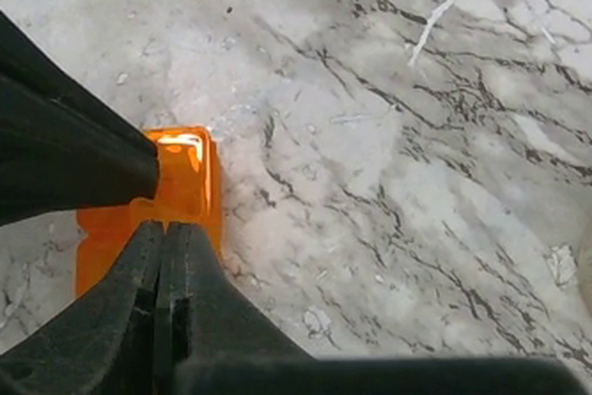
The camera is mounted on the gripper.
Along where the gripper points, the separation between its tips and the small orange box seen at (186, 197) is 2.8 cm.
Laterally, the small orange box seen at (186, 197) lies away from the gripper tips by 0.4 cm to the right.
